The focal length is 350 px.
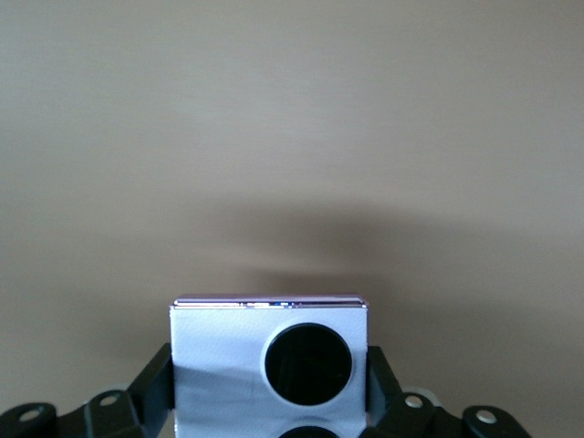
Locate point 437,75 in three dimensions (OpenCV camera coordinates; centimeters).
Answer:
(8.7, -9.0, 21.4)

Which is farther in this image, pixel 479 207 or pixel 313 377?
pixel 479 207

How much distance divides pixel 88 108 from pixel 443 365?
0.297 meters

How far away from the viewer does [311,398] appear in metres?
0.127

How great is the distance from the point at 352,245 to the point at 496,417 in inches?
5.70

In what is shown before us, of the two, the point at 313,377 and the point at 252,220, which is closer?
the point at 313,377

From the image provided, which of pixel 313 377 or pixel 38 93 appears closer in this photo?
pixel 313 377

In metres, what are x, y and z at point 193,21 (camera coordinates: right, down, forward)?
(-0.062, -0.125, 0.217)

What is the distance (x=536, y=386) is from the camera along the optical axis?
0.799ft

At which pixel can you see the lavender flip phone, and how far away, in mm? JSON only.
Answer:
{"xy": [219, 342], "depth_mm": 130}

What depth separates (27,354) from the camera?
0.263 meters

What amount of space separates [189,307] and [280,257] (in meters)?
0.113

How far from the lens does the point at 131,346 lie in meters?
0.257

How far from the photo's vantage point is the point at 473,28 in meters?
0.208

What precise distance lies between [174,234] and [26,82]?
0.452 ft

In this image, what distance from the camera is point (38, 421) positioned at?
9.9 cm

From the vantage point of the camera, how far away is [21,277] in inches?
9.97

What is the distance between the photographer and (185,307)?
0.427ft
